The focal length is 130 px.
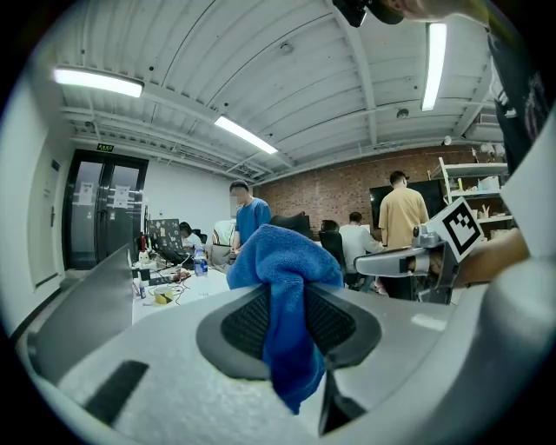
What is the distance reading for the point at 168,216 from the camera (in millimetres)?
2418

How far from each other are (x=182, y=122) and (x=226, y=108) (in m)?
0.83

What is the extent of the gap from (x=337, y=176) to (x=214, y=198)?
314.2 cm

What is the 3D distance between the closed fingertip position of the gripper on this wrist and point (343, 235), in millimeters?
1769

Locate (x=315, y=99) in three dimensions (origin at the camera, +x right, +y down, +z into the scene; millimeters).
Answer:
(510, -1738, 1475)

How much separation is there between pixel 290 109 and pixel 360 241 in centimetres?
218.6

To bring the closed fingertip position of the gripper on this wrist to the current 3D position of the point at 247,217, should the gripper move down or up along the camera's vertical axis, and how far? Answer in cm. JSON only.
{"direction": "up", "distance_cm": 7.4}

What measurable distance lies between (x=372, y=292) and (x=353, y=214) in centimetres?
125.3

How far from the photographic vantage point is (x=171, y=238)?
2.663ft

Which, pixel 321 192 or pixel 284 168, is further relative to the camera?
pixel 284 168

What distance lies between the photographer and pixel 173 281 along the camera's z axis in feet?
2.04

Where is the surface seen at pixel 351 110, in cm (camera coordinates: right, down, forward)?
(114.1, -175.5, 160.6)

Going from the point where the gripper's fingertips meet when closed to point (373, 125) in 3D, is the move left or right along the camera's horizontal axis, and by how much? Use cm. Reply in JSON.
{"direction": "right", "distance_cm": 155.9}

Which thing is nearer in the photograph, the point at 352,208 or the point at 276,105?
the point at 276,105

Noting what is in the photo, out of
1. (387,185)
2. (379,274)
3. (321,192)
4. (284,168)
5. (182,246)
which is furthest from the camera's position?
(284,168)

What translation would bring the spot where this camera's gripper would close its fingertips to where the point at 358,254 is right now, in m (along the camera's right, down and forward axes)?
(0.993, 0.394, 1.413)

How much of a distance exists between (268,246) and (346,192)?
2.93 metres

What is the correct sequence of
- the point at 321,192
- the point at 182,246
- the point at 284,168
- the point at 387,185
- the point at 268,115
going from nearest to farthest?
the point at 182,246 → the point at 268,115 → the point at 387,185 → the point at 321,192 → the point at 284,168

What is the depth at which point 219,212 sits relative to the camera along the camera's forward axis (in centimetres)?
339.7

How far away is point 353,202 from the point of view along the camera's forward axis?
251.8 centimetres

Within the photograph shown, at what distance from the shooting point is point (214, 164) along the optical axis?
9.815ft

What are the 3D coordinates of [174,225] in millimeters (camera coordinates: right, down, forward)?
(-767, 43, 800)

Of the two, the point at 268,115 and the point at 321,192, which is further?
the point at 321,192

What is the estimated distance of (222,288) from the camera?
0.62 metres

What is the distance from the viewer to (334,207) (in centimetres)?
274.3

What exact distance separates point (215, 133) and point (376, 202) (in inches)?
129.56

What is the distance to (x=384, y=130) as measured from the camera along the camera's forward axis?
1897 millimetres
